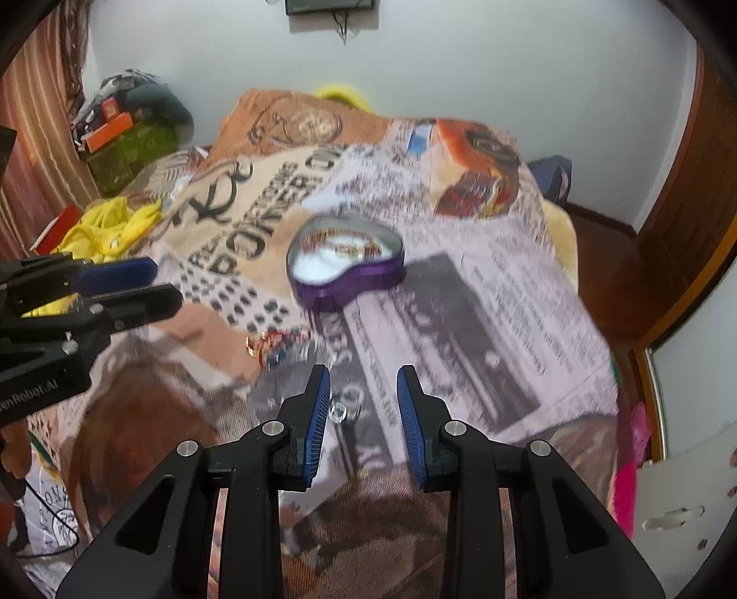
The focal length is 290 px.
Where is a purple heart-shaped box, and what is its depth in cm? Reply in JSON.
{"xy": [380, 273], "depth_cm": 22.8}
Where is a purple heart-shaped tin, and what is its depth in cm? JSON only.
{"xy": [326, 279], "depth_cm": 20.9}
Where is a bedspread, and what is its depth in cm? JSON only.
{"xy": [492, 325], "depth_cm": 20.9}
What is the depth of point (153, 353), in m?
0.167
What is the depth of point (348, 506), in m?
0.129
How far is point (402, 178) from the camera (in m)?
0.360
